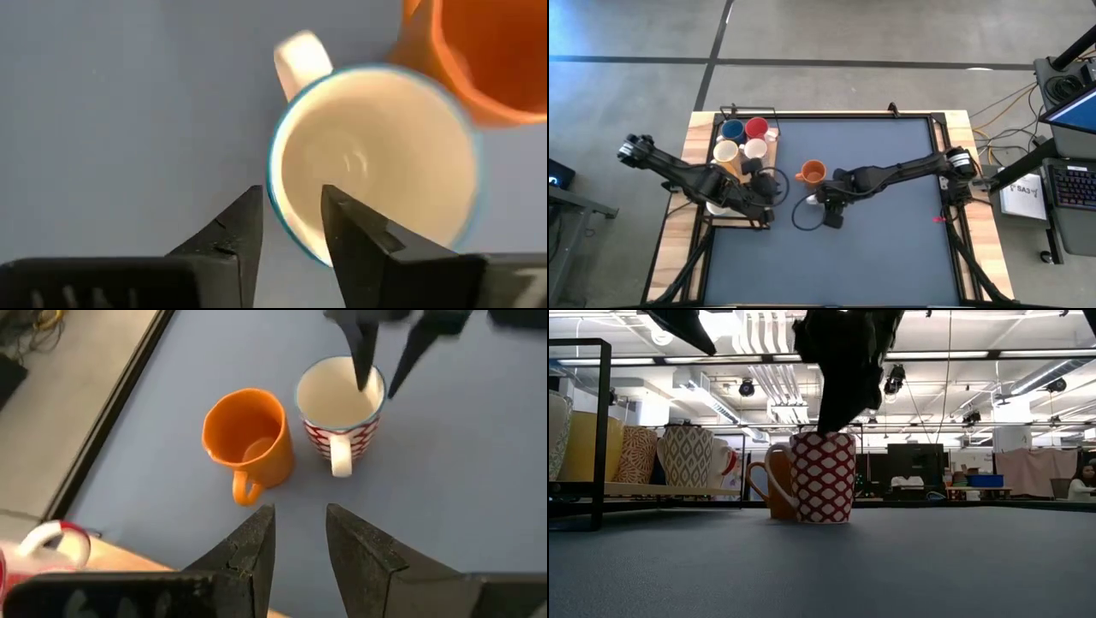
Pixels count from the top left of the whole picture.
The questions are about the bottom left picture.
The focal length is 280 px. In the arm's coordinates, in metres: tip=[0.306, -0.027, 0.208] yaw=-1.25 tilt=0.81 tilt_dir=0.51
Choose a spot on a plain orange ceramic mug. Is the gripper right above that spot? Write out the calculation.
Plain orange ceramic mug: pixel (248, 438)
Spot straight below the gripper: (324, 568)
Offset right in the image ≈ -0.084 m
Offset up in the image ≈ 0.154 m
Image right, in the arm's axes = (cos(yaw), sin(yaw)) = (cos(-1.25), sin(-1.25)) = (0.315, -0.949)
Image up, in the arm's axes = (-sin(yaw), cos(yaw)) = (0.949, 0.315)
Move = offset right × image right + offset up × image up = -0.084 × (0.315, -0.949) + 0.154 × (0.949, 0.315) = (0.120, 0.128) m
Goal = tip + move = (0.306, -0.027) + (0.120, 0.128) = (0.426, 0.101) m
Distance to move = √(0.120² + 0.128²) = 0.175 m
Lined up (within 0.02 m)? 0.175 ≥ 0.02, so no
